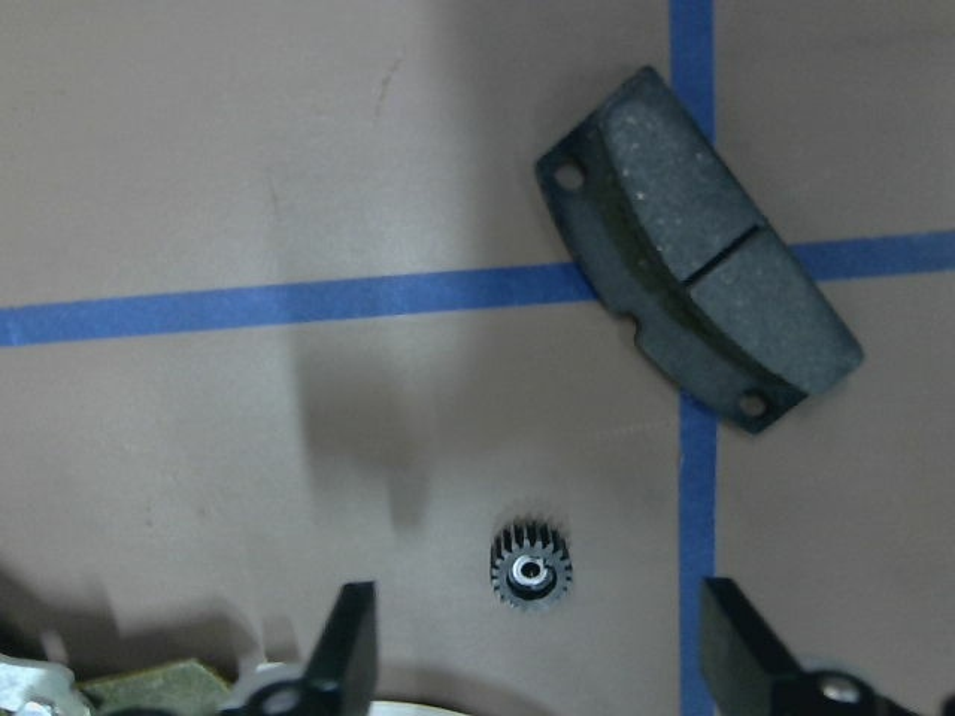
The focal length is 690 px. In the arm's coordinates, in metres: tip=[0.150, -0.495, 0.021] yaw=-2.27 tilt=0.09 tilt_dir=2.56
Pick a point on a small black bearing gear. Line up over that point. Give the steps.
Small black bearing gear: at (530, 564)
Spot straight below the gripper: (528, 564)
Gap right in the image ~ 0.001 m
Gap up in the image ~ -0.002 m
Image right, in the arm's axes = (cos(yaw), sin(yaw)) = (cos(-2.27), sin(-2.27)) = (-0.644, -0.765)
Image up, in the arm's axes = (-sin(yaw), cos(yaw)) = (0.765, -0.644)
Move = gap right * image right + gap up * image up = 0.001 * (-0.644, -0.765) + (-0.002) * (0.765, -0.644) = (-0.002, 0.001) m
New position = tip + move = (0.150, -0.495) + (-0.002, 0.001) = (0.148, -0.494) m
Distance to move = sqrt((-0.002)**2 + 0.001**2) = 0.002 m
Already lined up (within 0.02 m)? 0.002 < 0.02, so yes
